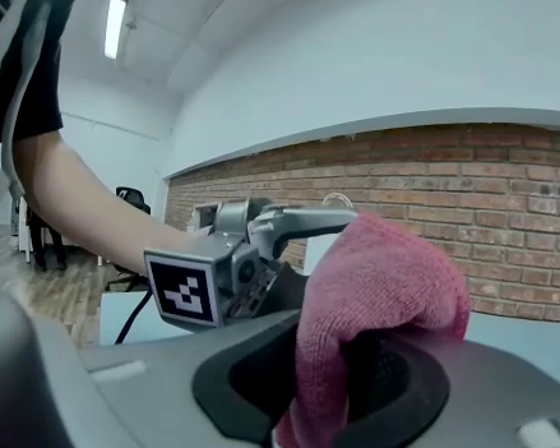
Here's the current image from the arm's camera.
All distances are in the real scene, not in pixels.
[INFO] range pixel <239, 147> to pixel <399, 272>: 56 inches
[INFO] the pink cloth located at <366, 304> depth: 3 inches
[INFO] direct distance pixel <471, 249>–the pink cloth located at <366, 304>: 27 inches
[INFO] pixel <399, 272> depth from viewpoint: 3 inches
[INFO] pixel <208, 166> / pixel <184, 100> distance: 91 inches
